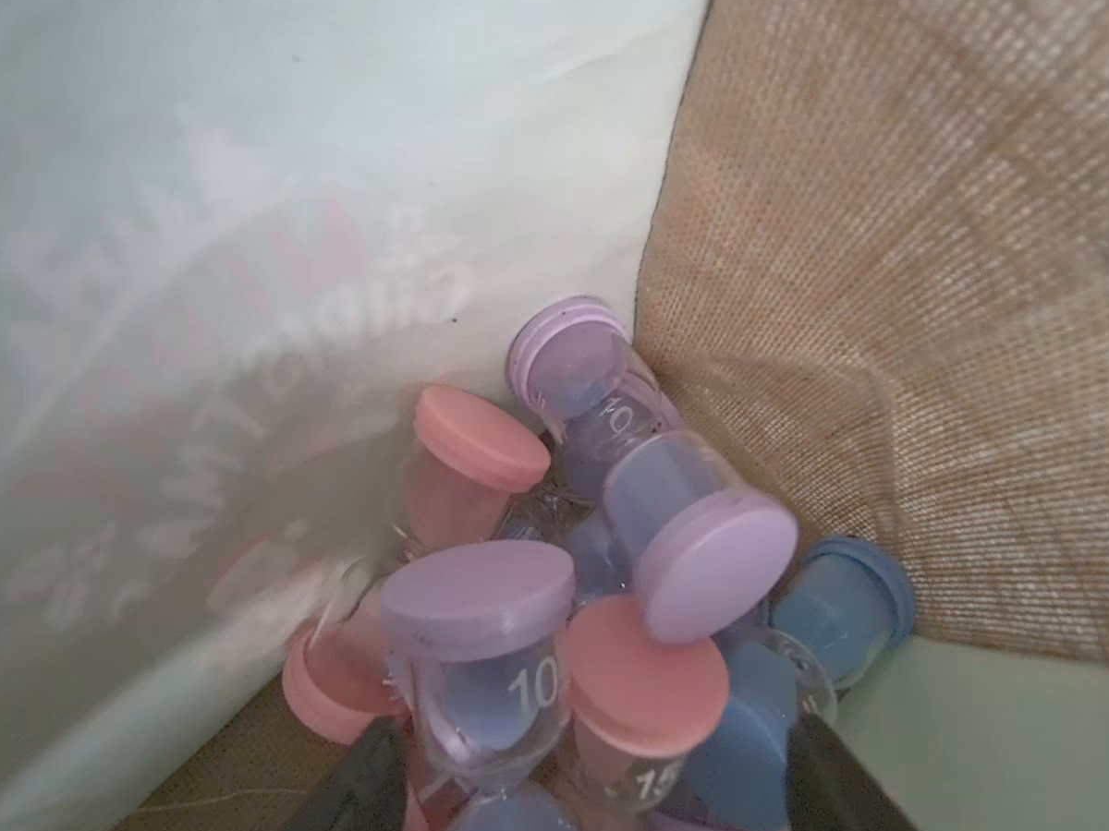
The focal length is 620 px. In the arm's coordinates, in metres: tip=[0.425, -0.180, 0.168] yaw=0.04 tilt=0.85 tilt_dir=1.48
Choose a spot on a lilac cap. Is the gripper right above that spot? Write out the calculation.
Lilac cap: at (473, 602)
Where the gripper would land: (525, 693)
Error right in the image ≈ -0.012 m
Error up in the image ≈ 0.018 m
Image right, in the arm's axes = (cos(yaw), sin(yaw)) = (cos(0.04), sin(0.04)) = (0.999, 0.040)
Image up, in the arm's axes = (-sin(yaw), cos(yaw)) = (-0.040, 0.999)
Move = error right × image right + error up × image up = -0.012 × (0.999, 0.040) + 0.018 × (-0.040, 0.999) = (-0.013, 0.018) m
Goal = tip + move = (0.425, -0.180) + (-0.013, 0.018) = (0.412, -0.162) m
Length of the move = √((-0.013)² + 0.018²) = 0.022 m
Lined up (within 0.02 m)? 0.022 ≥ 0.02, so no
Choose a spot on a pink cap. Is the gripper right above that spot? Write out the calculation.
Pink cap: at (468, 432)
Where the gripper would land: (525, 693)
Error right in the image ≈ -0.015 m
Error up in the image ≈ 0.058 m
Image right, in the arm's axes = (cos(yaw), sin(yaw)) = (cos(0.04), sin(0.04)) = (0.999, 0.040)
Image up, in the arm's axes = (-sin(yaw), cos(yaw)) = (-0.040, 0.999)
Move = error right × image right + error up × image up = -0.015 × (0.999, 0.040) + 0.058 × (-0.040, 0.999) = (-0.017, 0.057) m
Goal = tip + move = (0.425, -0.180) + (-0.017, 0.057) = (0.408, -0.123) m
Length of the move = √((-0.017)² + 0.057²) = 0.059 m
Lined up (within 0.02 m)? 0.059 ≥ 0.02, so no
